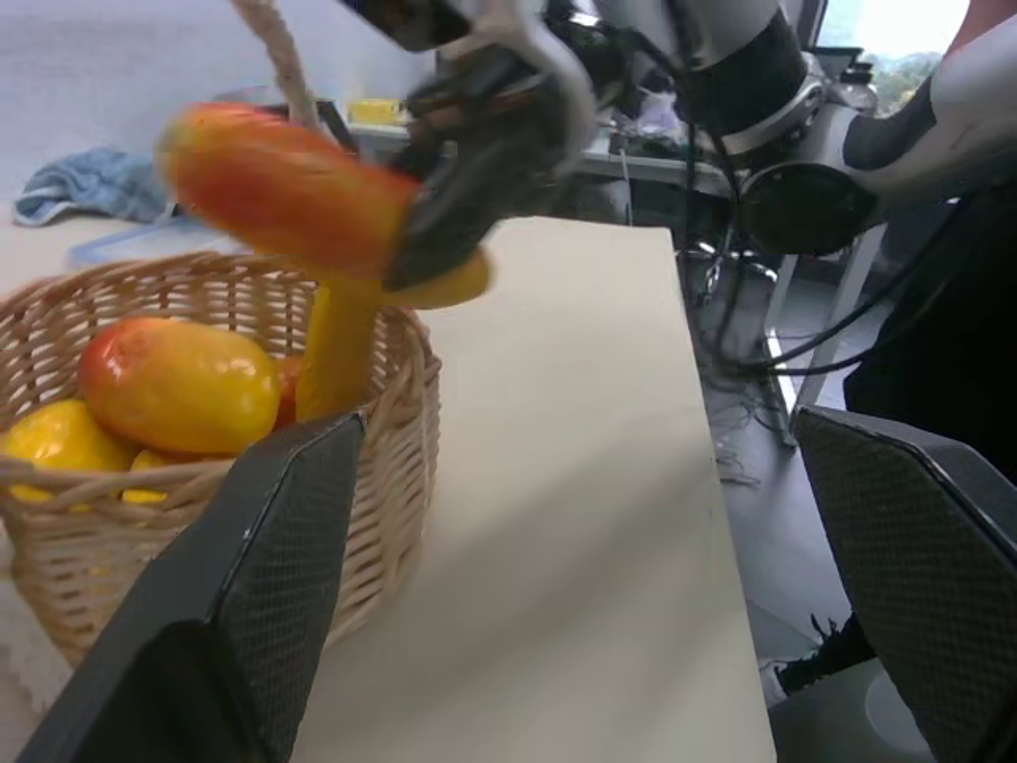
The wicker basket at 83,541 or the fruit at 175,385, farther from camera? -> The fruit
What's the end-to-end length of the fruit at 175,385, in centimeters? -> 8.5 cm
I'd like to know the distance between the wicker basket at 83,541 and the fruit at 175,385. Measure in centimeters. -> 8.9 cm
